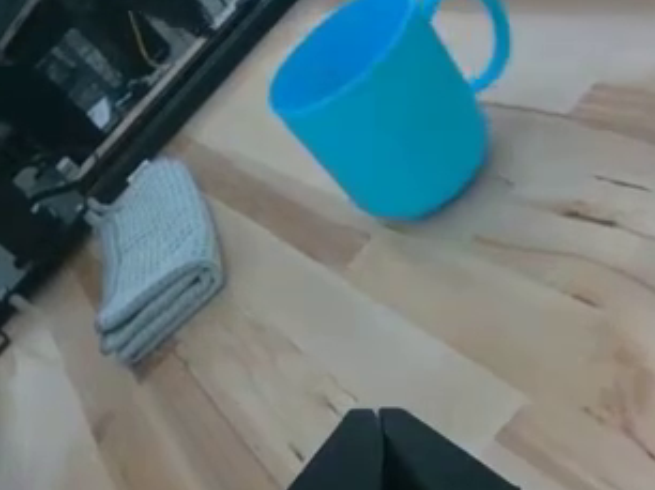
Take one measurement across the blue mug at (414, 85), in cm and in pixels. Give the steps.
True size ~ 10.8 cm
Endpoints: (343, 5), (481, 161)
Size in the image = sqrt((481 - 343)**2 + (161 - 5)**2) = 208 px
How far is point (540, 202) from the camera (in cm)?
32.5
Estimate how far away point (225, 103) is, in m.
0.661
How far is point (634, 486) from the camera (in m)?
0.223
